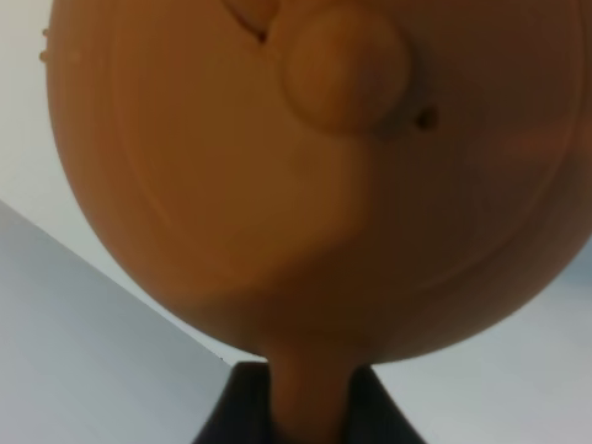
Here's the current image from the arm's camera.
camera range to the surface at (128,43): 8.6 cm
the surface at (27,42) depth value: 29.1 cm
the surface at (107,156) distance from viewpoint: 9.0 cm
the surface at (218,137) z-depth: 8.5 cm
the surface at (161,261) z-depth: 9.3 cm
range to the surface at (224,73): 8.4 cm
